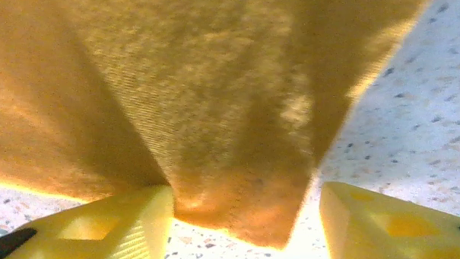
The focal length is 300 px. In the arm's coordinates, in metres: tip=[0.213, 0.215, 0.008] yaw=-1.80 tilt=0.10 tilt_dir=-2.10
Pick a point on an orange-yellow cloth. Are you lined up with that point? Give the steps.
Orange-yellow cloth: at (234, 23)
Spot straight below the gripper: (243, 194)
Gap right in the image ≈ -0.002 m
Gap up in the image ≈ 0.055 m
Image right, in the arm's axes = (cos(yaw), sin(yaw)) = (cos(-1.80), sin(-1.80)) = (-0.227, -0.974)
Image up, in the arm's axes = (-sin(yaw), cos(yaw)) = (0.974, -0.227)
Move = gap right × image right + gap up × image up = -0.002 × (-0.227, -0.974) + 0.055 × (0.974, -0.227) = (0.054, -0.011) m
Target = tip + move = (0.213, 0.215) + (0.054, -0.011) = (0.267, 0.204) m
Distance to move = √(0.054² + (-0.011)²) = 0.055 m
Lined up (within 0.02 m)? 0.055 ≥ 0.02, so no
